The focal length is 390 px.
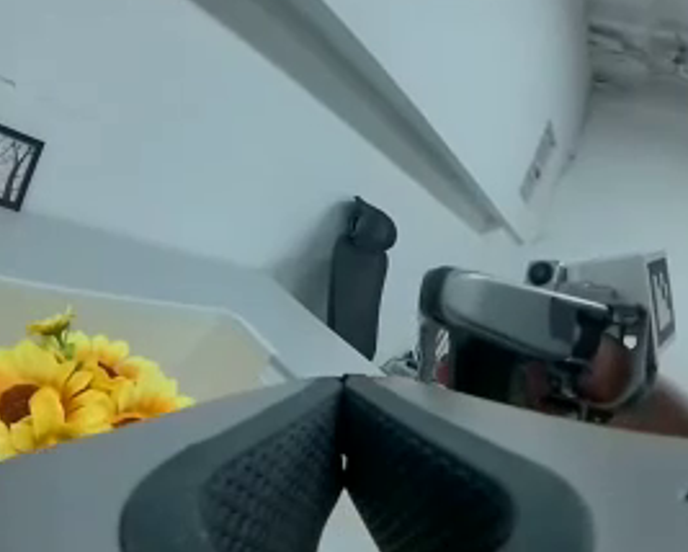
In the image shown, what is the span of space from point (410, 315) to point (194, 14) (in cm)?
191.7

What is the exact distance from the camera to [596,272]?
0.227m

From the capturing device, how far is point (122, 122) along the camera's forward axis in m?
0.720

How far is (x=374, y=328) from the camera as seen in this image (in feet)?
5.226

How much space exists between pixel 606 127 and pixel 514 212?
1472 mm

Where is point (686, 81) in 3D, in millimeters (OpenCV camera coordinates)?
(2830, -1448, 2294)

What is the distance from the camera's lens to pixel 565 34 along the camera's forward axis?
1906mm

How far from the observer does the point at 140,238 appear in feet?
2.933

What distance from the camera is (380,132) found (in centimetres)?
133.5

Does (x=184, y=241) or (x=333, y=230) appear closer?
(x=184, y=241)

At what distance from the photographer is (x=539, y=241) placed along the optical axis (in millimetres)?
3006

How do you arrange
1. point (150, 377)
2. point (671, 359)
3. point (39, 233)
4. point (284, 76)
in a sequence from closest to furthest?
point (150, 377) → point (39, 233) → point (284, 76) → point (671, 359)

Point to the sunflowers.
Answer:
(34, 393)

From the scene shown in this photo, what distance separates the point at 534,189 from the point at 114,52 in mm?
2692

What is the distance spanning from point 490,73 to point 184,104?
1265 mm

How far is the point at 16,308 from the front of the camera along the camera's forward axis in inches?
11.22

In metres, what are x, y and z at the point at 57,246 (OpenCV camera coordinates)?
(-0.535, -0.036, 0.638)

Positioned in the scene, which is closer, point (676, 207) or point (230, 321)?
point (230, 321)
